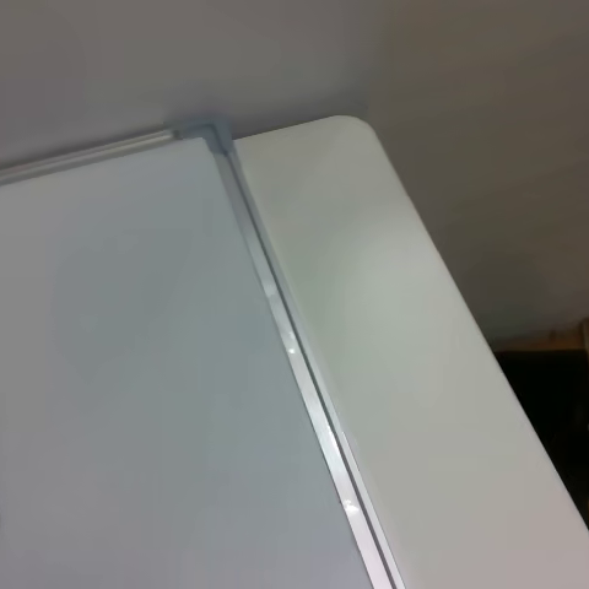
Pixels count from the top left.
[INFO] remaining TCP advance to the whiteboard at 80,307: 396 mm.
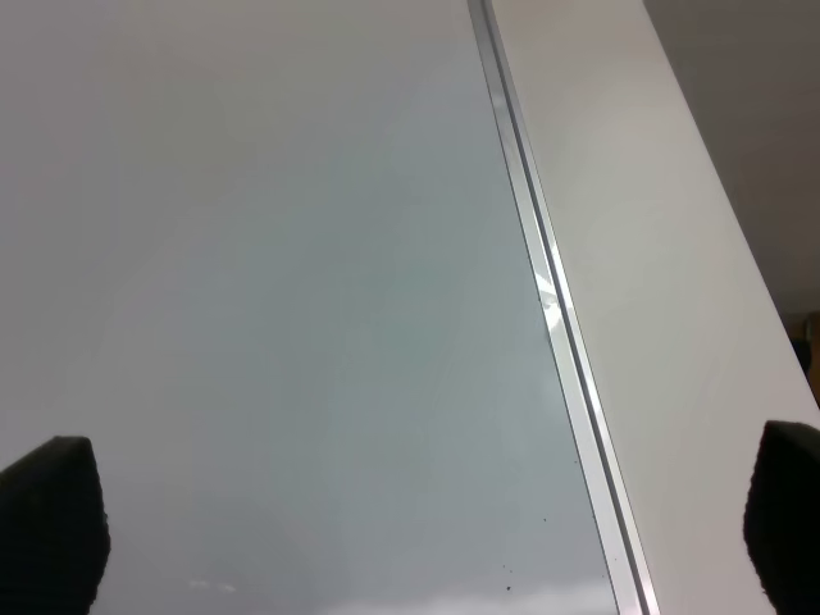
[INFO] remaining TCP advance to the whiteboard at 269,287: 317 mm.
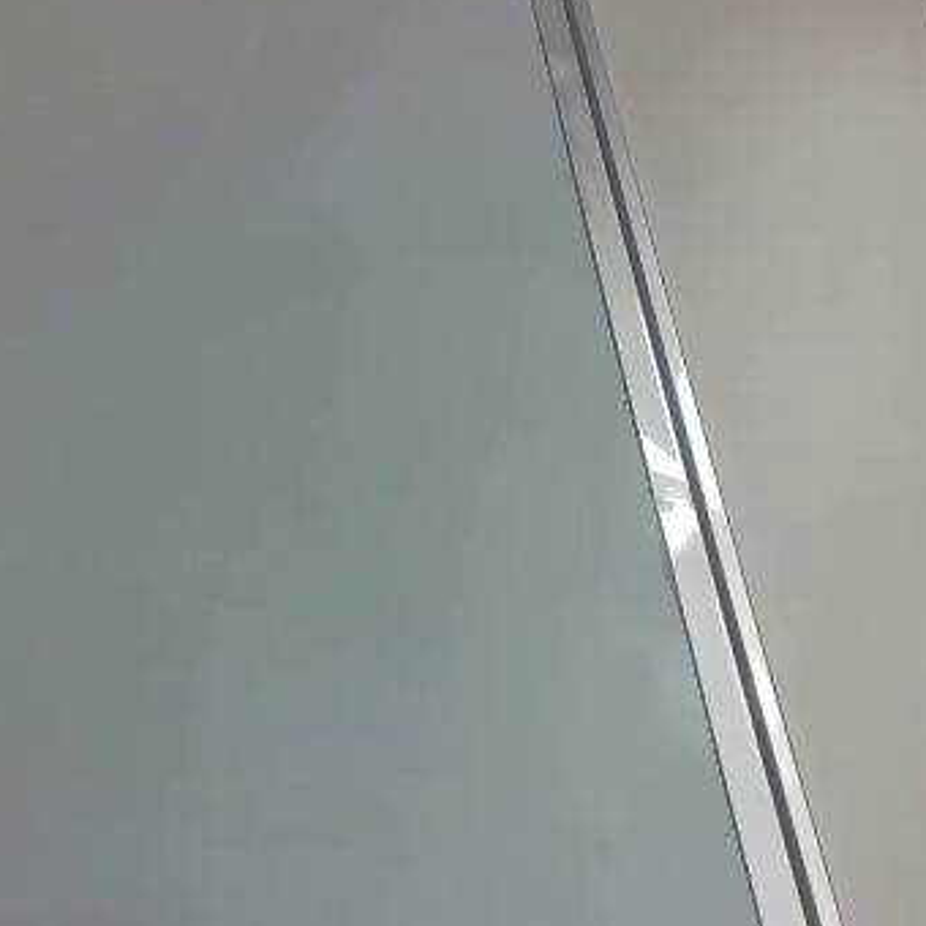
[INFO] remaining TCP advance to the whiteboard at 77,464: 318 mm.
